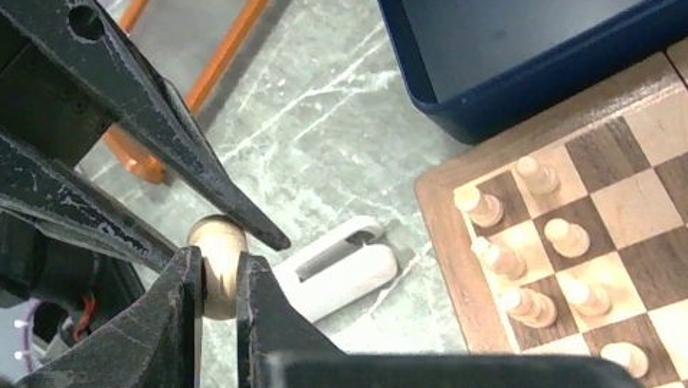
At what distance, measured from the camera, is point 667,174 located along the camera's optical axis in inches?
12.37

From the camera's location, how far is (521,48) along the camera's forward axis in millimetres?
398

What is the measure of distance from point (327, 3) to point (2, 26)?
0.376 meters

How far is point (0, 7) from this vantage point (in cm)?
13.2

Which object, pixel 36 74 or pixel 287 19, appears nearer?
pixel 36 74

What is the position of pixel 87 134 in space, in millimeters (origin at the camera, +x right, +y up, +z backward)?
(-81, 19, -188)

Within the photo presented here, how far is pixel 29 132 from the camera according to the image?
0.172 meters

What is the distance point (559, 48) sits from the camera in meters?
0.326

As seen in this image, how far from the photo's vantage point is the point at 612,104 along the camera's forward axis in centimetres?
33.7

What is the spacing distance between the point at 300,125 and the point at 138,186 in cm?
18.7

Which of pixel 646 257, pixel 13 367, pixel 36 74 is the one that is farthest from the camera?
pixel 13 367

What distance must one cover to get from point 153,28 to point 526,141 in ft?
1.378

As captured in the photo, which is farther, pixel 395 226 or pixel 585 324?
pixel 395 226

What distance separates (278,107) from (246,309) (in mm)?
411

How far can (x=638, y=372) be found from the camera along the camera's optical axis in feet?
0.957

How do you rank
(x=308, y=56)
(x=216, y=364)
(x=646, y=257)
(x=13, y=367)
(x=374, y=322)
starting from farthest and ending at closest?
(x=13, y=367) → (x=308, y=56) → (x=374, y=322) → (x=646, y=257) → (x=216, y=364)

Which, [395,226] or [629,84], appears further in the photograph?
[395,226]

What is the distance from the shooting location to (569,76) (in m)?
0.342

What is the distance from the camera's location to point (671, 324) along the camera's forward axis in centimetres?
29.7

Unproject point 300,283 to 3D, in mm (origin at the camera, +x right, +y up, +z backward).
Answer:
(-30, -58, -408)

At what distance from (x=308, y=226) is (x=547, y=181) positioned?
17.4 centimetres

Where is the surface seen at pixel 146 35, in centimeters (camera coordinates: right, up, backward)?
(-20.6, 16.5, -62.3)

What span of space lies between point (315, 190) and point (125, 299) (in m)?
0.202
